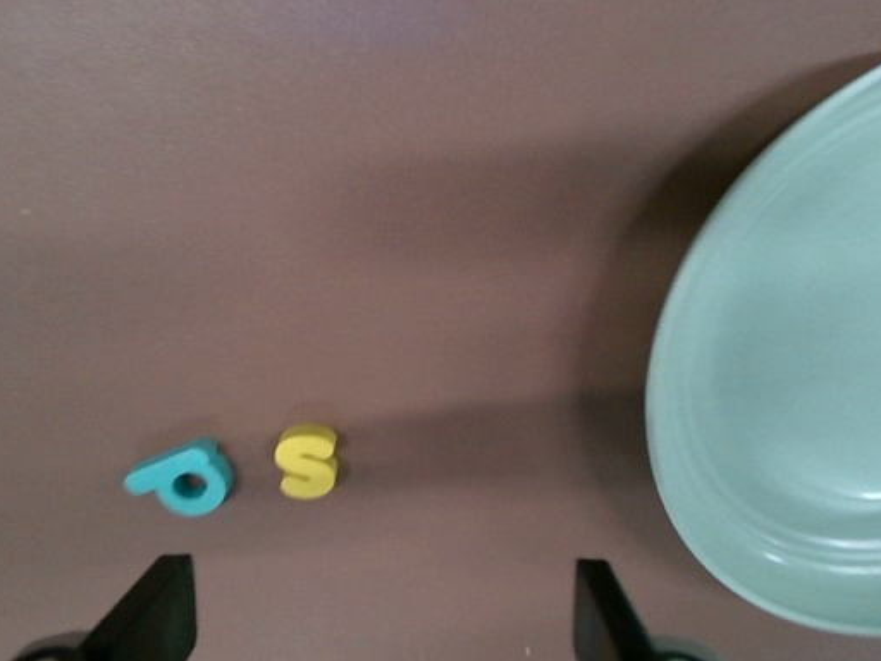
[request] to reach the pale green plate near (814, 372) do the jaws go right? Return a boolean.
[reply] true
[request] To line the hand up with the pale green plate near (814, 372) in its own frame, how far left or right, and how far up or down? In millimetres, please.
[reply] right by 138 mm; up by 40 mm
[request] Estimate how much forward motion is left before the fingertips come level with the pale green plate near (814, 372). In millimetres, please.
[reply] 59 mm
